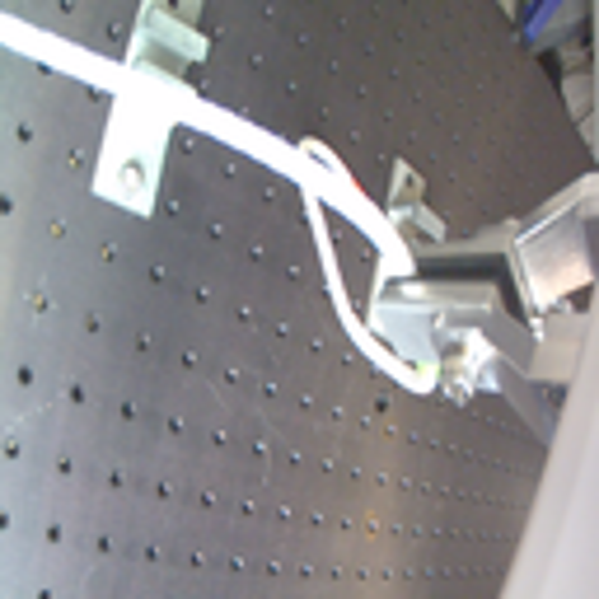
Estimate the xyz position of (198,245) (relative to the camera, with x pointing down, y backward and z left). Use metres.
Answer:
(-0.021, -0.239, 0.047)

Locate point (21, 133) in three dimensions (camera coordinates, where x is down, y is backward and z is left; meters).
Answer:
(-0.055, -0.190, 0.119)

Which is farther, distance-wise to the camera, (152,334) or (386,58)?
(386,58)

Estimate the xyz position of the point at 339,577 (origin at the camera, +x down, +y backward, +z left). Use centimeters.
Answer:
(13.1, -29.7, -2.7)

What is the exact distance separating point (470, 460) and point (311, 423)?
0.17 meters

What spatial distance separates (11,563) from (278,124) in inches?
8.34

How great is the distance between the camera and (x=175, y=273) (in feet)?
0.76

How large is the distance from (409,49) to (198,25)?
0.16m

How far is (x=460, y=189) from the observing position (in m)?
0.36

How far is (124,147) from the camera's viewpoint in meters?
0.21

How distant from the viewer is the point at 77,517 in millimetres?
204

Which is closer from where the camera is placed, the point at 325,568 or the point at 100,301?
the point at 100,301

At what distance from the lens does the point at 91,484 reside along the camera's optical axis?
0.682 feet

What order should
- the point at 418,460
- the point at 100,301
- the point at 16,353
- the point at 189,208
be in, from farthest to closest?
the point at 418,460 > the point at 189,208 > the point at 100,301 > the point at 16,353

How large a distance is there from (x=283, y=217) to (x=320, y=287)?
0.128 ft

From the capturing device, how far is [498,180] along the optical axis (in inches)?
15.65

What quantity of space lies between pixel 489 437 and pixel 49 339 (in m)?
0.34

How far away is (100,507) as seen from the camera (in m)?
0.21

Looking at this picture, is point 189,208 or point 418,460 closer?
point 189,208

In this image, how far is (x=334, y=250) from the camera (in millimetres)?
290

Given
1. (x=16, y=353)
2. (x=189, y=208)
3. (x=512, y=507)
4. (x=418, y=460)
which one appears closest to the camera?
(x=16, y=353)

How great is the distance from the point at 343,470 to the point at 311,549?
42 mm

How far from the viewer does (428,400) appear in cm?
34.3
